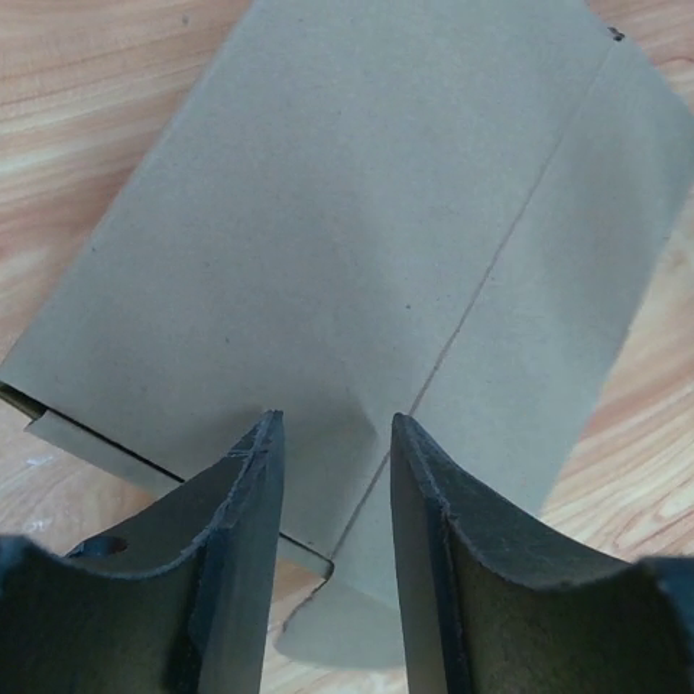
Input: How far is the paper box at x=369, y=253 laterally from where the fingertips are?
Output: Right 0.009 m
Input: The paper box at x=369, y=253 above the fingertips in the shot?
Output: Yes
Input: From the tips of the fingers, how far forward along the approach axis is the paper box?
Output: Around 0.040 m
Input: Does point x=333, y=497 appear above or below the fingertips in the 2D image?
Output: Below
